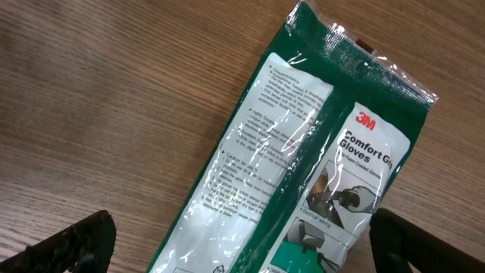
**Question:** How far to go forward till I'm level with the packet?
Options: 40 millimeters | 82 millimeters
**Answer:** 82 millimeters

**Question:** How should I move, left or right, to get my gripper in line with the packet?
Options: right | left
**Answer:** right

